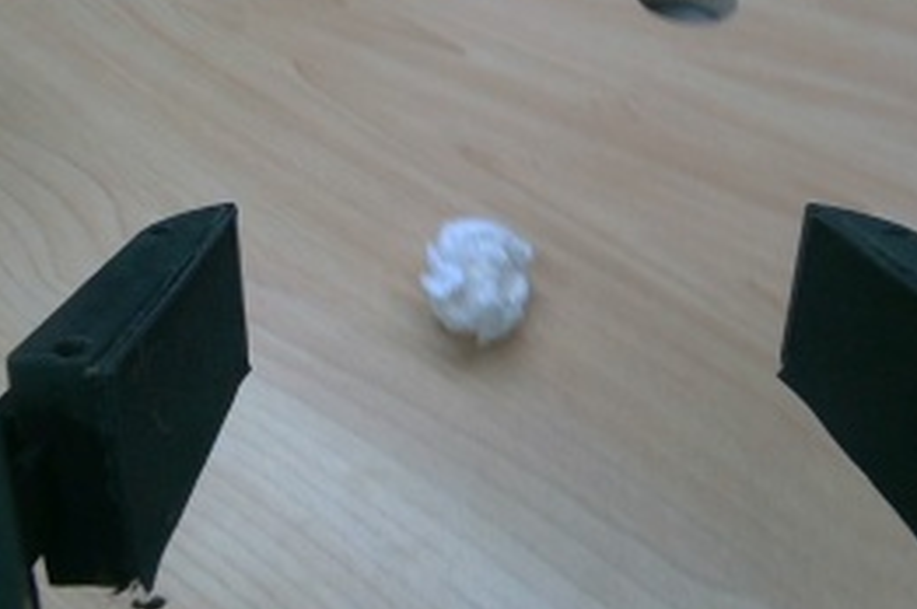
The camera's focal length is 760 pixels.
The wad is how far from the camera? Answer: 225mm.
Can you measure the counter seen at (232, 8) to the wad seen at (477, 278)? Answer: 217mm.
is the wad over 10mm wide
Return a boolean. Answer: True
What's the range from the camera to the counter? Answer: 369mm.
